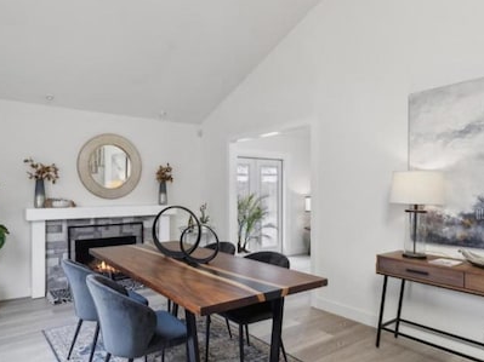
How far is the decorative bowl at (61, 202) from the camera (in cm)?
436.3
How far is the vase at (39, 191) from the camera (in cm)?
424.2
